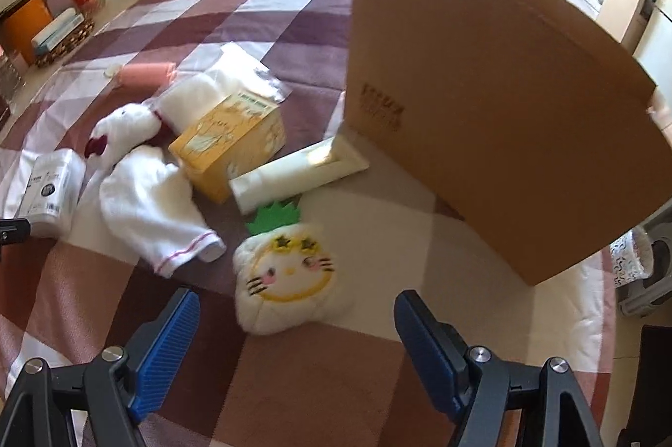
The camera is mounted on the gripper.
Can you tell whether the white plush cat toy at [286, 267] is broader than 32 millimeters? Yes
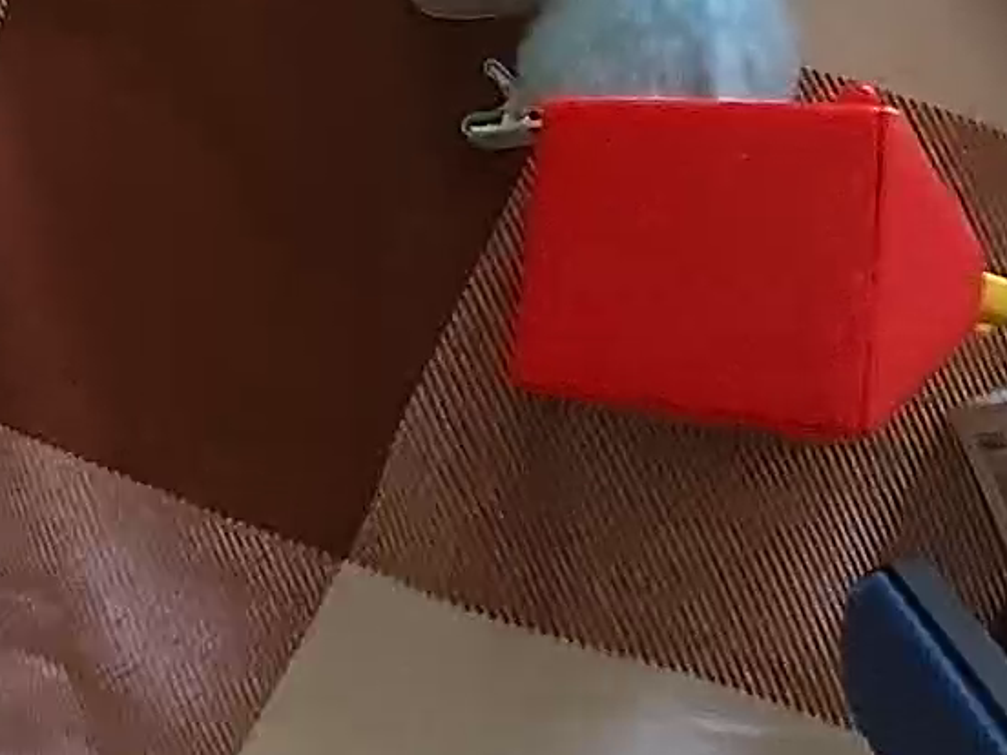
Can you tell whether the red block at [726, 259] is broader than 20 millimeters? Yes
